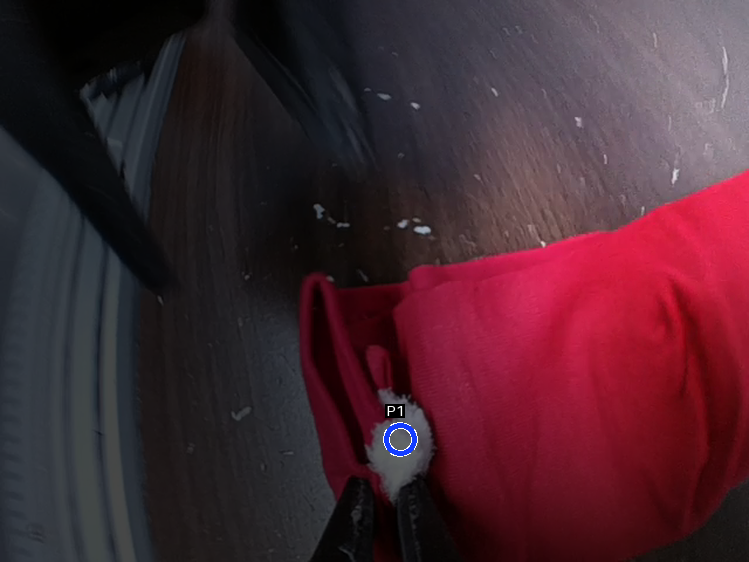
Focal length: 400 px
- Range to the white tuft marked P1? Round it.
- 8 cm.
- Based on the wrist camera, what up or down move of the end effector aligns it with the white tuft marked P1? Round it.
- 2 cm up.
